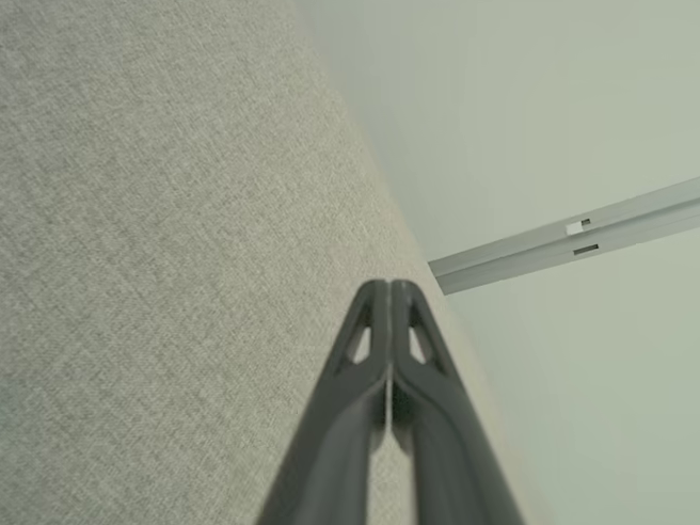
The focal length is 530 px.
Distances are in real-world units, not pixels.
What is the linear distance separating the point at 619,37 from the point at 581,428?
658mm

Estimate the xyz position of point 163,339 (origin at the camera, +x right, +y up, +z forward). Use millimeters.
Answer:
(-64, -27, 182)

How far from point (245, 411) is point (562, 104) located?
0.601m

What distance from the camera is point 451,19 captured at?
630 millimetres

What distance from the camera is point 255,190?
0.253 meters

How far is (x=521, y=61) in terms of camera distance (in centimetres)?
63.5

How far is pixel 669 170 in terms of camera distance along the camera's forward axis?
654 mm

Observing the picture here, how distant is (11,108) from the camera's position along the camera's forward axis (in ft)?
0.519

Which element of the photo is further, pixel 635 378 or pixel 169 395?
pixel 635 378

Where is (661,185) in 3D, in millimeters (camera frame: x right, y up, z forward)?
(412, 103, 667)

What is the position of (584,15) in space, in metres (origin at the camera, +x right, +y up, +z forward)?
(0.273, 0.288, 0.590)

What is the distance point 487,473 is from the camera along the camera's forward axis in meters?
0.063

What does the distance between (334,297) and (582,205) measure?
0.548 m

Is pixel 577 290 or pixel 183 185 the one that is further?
pixel 577 290

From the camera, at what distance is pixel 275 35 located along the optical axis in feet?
1.080

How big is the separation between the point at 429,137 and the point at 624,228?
30.3 centimetres

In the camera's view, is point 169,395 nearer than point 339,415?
No

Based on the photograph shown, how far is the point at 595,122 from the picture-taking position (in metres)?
0.648

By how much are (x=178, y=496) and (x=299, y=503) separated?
0.429ft

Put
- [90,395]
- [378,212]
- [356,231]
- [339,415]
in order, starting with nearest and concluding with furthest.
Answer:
1. [339,415]
2. [90,395]
3. [356,231]
4. [378,212]

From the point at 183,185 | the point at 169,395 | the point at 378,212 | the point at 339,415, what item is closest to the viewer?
the point at 339,415

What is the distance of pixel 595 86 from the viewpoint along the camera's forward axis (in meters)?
0.627

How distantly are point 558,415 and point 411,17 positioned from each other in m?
0.706
